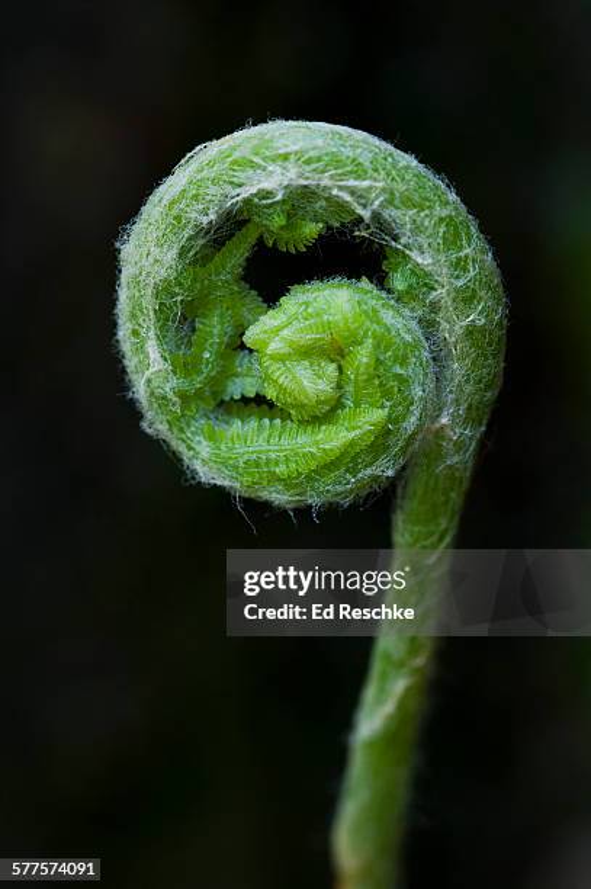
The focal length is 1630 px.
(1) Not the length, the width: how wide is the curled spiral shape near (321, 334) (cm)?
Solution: 3.3 cm
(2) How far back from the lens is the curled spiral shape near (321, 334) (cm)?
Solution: 14.2 cm
